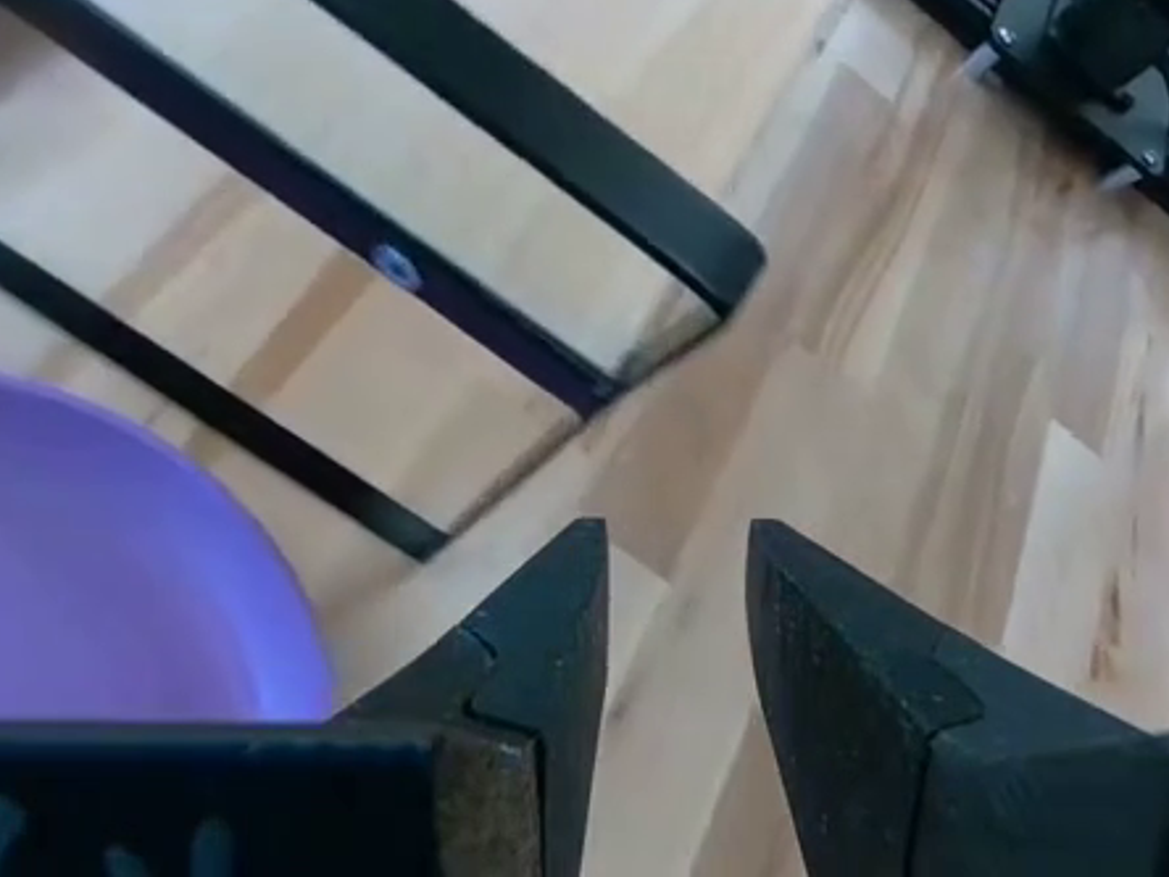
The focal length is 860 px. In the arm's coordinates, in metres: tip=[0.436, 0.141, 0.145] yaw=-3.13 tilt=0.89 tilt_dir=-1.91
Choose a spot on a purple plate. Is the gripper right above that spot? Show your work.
Purple plate: pixel (1, 562)
Going straight down, the gripper lands at: (438, 711)
Gap right in the picture ≈ -0.112 m
Gap up in the picture ≈ 0.028 m
Picture right, in the arm's axes = (cos(yaw), sin(yaw)) = (cos(-3.13), sin(-3.13)) = (-1.000, -0.012)
Picture up, in the arm's axes = (-sin(yaw), cos(yaw)) = (0.012, -1.000)
Move = gap right * picture right + gap up * picture up = -0.112 * (-1.000, -0.012) + 0.028 * (0.012, -1.000) = (0.112, -0.027) m
Goal = tip + move = (0.436, 0.141) + (0.112, -0.027) = (0.548, 0.114) m
Distance to move = sqrt(0.112^2 + (-0.027)^2) = 0.115 m
Lined up (within 0.02 m)? 0.115 >= 0.02, so no
